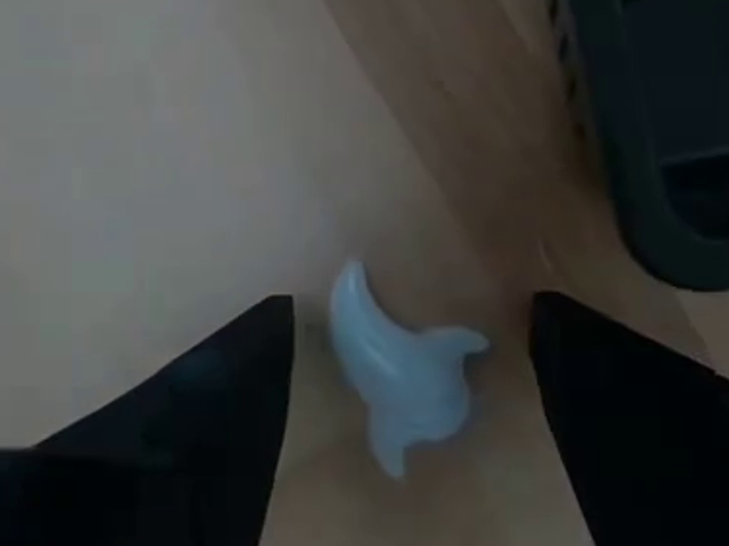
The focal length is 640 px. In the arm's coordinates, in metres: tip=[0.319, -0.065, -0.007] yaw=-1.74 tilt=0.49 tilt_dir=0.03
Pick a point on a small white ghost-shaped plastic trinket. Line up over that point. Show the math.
Small white ghost-shaped plastic trinket: pixel (400, 366)
Going straight down, the gripper lands at: (414, 315)
Offset right in the image ≈ -0.003 m
Offset up in the image ≈ -0.009 m
Image right, in the arm's axes = (cos(yaw), sin(yaw)) = (cos(-1.74), sin(-1.74)) = (-0.168, -0.986)
Image up, in the arm's axes = (-sin(yaw), cos(yaw)) = (0.986, -0.168)
Move = offset right · image right + offset up · image up = -0.003 · (-0.168, -0.986) + (-0.009) · (0.986, -0.168) = (-0.008, 0.004) m
Goal = tip + move = (0.319, -0.065) + (-0.008, 0.004) = (0.311, -0.061) m
Distance to move = √((-0.008)² + 0.004²) = 0.009 m
Already lined up (within 0.02 m)? 0.009 < 0.02, so yes
